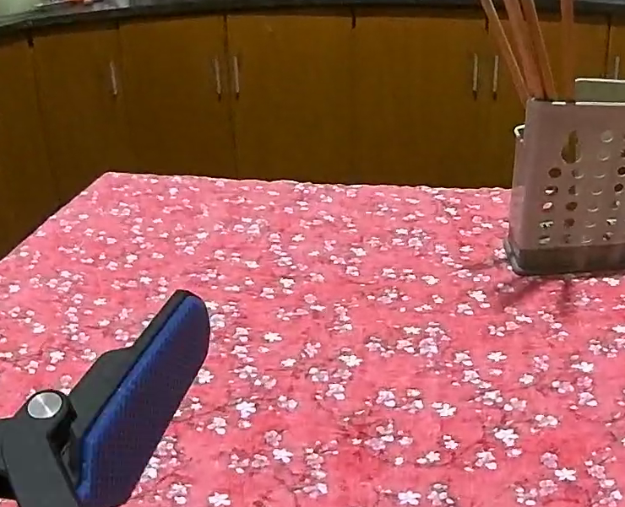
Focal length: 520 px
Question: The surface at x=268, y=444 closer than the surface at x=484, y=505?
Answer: No.

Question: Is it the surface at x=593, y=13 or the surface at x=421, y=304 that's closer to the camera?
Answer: The surface at x=421, y=304.

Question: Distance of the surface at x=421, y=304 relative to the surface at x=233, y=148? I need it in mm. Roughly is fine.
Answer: 1338 mm.

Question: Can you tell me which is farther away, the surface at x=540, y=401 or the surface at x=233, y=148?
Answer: The surface at x=233, y=148.

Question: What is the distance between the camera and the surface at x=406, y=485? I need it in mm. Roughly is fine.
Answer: 245 mm.

